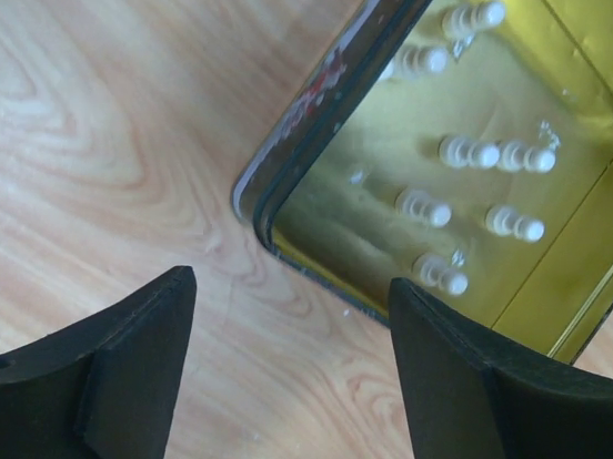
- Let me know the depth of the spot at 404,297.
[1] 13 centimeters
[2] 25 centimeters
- 1
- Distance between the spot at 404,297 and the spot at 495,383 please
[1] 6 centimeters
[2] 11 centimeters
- 1
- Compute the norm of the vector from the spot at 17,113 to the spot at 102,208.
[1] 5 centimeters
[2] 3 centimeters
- 1
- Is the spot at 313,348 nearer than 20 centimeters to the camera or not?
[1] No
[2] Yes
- 1
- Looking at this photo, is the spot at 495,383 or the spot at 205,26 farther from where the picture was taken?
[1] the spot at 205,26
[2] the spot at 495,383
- 1
